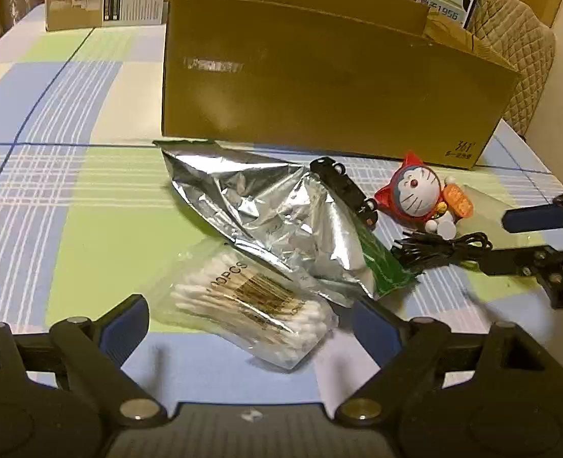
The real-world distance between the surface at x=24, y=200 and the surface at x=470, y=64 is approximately 381 millimeters.
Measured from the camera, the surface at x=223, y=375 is 183 millimeters away.
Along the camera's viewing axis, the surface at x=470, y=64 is 286 millimeters out.
